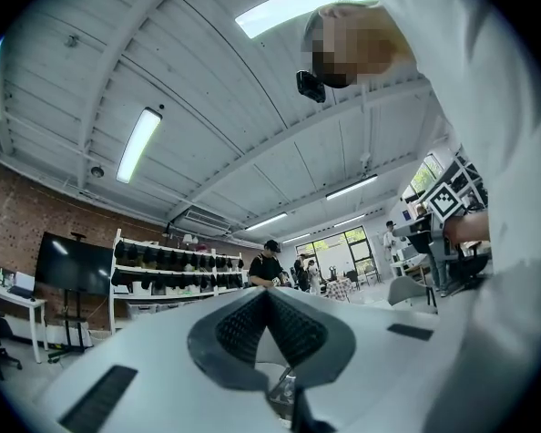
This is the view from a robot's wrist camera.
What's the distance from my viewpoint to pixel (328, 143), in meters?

2.033

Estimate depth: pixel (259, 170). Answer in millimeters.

2366

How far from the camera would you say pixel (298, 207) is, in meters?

3.486

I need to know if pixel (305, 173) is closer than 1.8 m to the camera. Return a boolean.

False

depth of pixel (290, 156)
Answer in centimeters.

218.4

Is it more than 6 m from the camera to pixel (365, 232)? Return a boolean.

False

